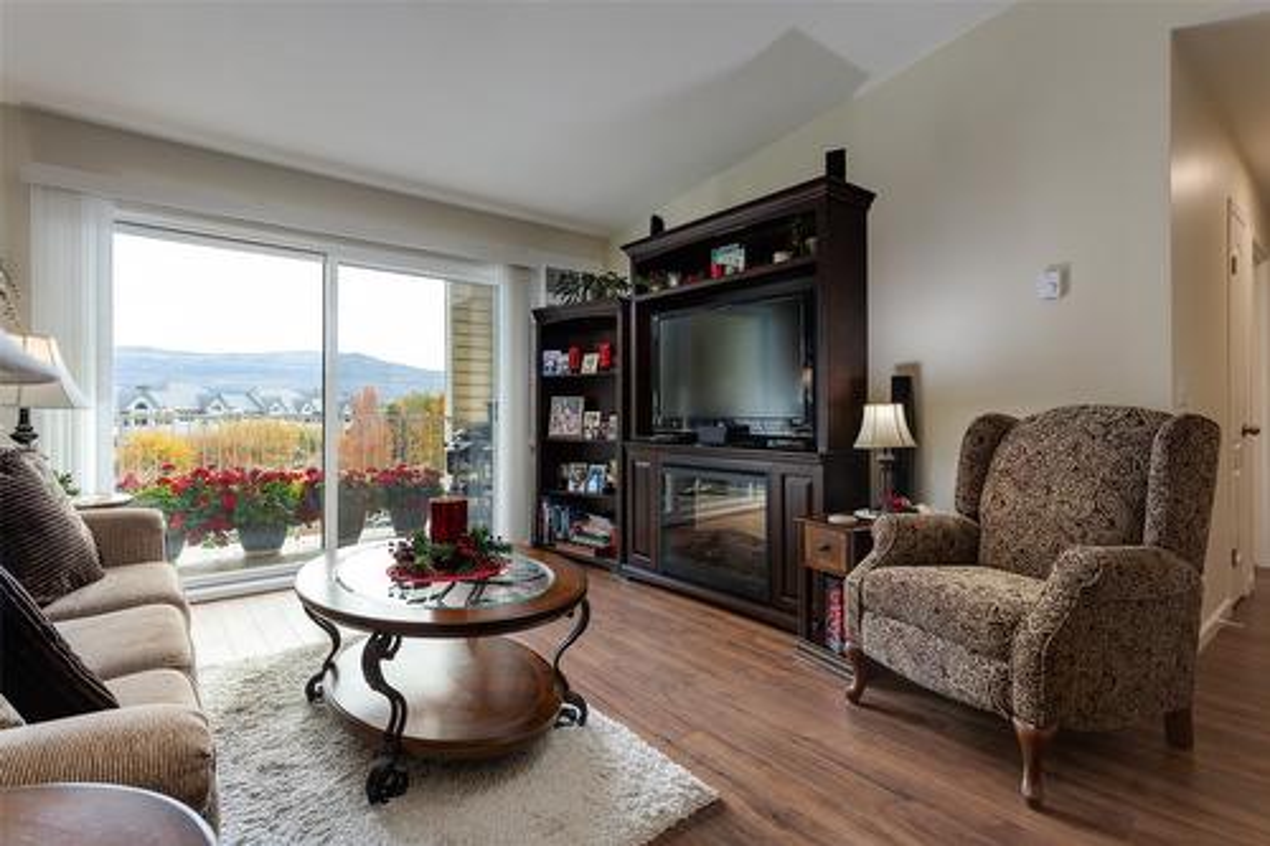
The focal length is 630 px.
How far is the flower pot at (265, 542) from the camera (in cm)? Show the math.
Endpoints: (238, 538), (287, 534)
Real span ≈ 29.3 cm
Apparent span = √((287 - 238)² + (538 - 534)²) = 49 px
Distance = focal length × real span / apparent span = 630 × 29.3 / 49 = 376.7 cm
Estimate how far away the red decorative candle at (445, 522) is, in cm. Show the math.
Endpoints: (448, 495), (448, 543)
Real span ≈ 16.3 cm
Apparent span = 543 - 495 = 48 px
Distance = focal length × real span / apparent span = 630 × 16.3 / 48 = 213.9 cm
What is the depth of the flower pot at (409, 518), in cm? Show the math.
Endpoints: (409, 495), (409, 536)
Real span ≈ 27.4 cm
Apparent span = 536 - 495 = 41 px
Distance = focal length × real span / apparent span = 630 × 27.4 / 41 = 421.0 cm
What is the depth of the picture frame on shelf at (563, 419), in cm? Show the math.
Endpoints: (566, 396), (566, 437)
Real span ≈ 30.1 cm
Apparent span = 437 - 396 = 41 px
Distance = focal length × real span / apparent span = 630 × 30.1 / 41 = 462.5 cm
